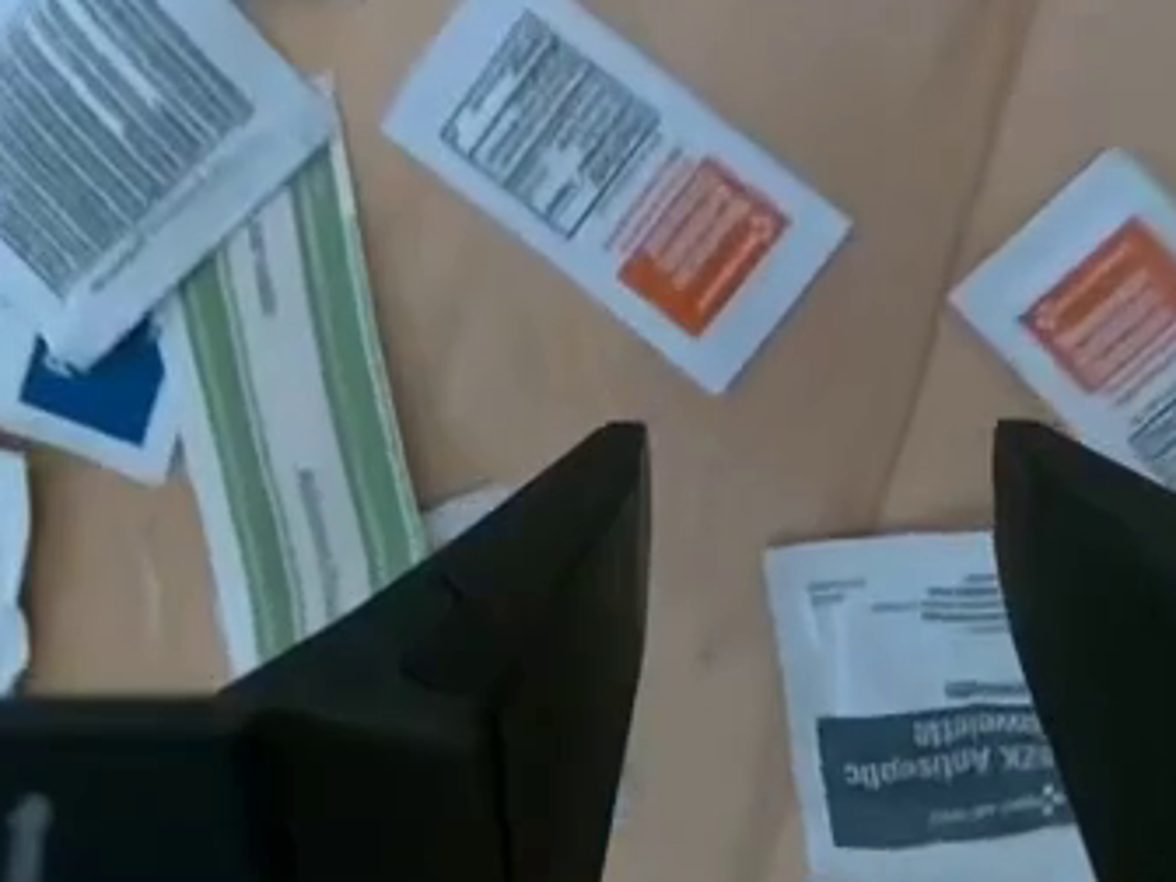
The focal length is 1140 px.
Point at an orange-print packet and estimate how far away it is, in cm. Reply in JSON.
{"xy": [617, 169], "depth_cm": 16.1}
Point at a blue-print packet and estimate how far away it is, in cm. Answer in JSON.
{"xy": [929, 736], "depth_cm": 16.3}
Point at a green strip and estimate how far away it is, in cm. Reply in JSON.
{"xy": [292, 411], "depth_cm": 16.6}
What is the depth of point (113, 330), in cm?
16.6
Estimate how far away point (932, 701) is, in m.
0.163
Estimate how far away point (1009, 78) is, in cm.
15.6
